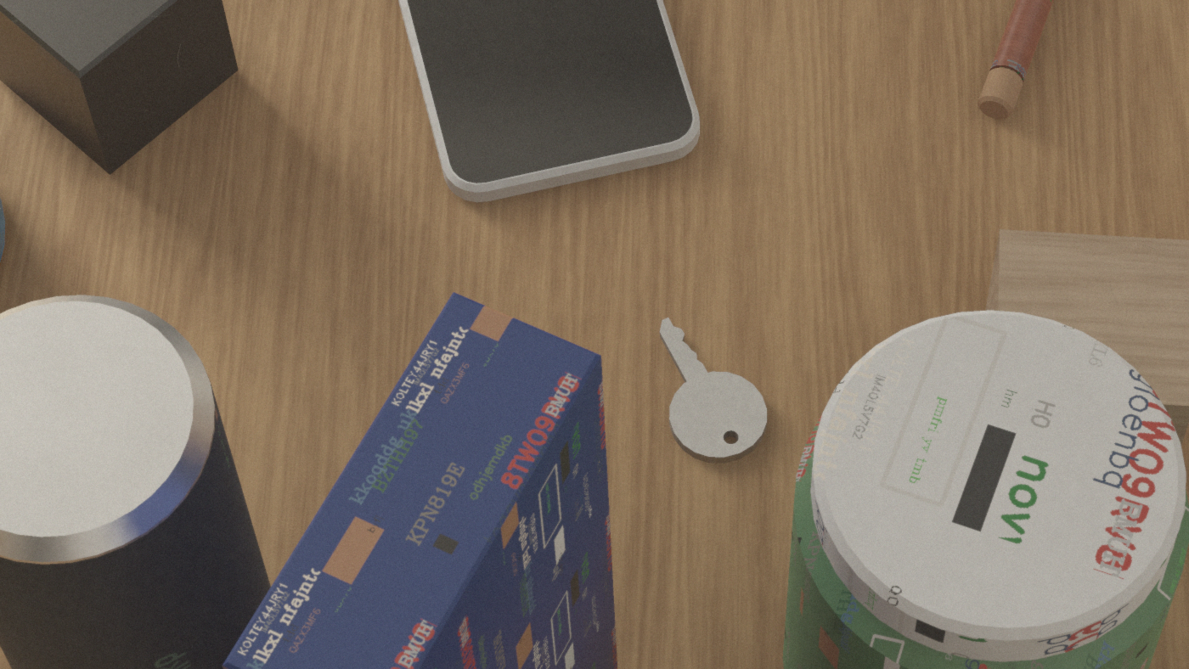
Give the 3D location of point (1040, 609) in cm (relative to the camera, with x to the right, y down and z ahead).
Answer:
(9.4, 5.8, 60.2)

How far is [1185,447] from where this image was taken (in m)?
0.74

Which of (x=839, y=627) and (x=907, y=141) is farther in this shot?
(x=907, y=141)

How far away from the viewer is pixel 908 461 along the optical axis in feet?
2.04

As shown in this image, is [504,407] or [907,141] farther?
[907,141]

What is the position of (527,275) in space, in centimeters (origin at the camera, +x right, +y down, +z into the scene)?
(-1.8, -1.6, 77.7)

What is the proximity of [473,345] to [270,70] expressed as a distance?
263 millimetres

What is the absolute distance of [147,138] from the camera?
798mm

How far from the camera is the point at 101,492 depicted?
23.98 inches

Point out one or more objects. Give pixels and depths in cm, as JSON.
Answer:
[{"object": "jar", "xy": [986, 506], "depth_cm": 61.5}]

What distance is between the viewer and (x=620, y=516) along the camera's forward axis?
29.10 inches

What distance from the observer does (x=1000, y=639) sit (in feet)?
1.97

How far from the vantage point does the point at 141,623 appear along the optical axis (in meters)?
0.64

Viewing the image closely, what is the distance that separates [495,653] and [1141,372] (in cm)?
20.1

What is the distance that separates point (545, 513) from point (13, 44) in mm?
275

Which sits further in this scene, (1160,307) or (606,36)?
(606,36)

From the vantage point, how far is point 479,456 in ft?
1.83

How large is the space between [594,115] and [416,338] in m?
0.08
